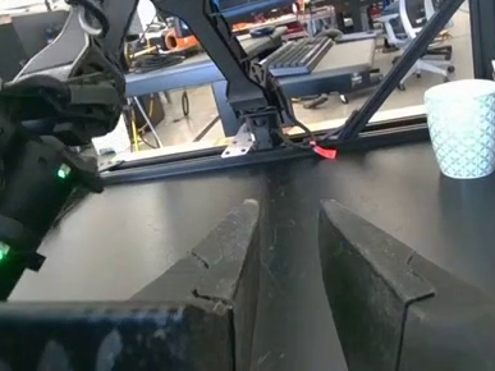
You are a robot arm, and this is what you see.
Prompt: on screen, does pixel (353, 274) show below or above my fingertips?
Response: below

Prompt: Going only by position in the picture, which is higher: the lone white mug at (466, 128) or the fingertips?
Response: the lone white mug at (466, 128)

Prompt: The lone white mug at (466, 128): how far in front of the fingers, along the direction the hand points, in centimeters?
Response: 35.9 cm

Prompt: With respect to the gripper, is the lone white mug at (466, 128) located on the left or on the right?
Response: right

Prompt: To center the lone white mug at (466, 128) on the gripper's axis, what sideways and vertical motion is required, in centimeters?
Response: right: 23.7 cm, down: 9.0 cm

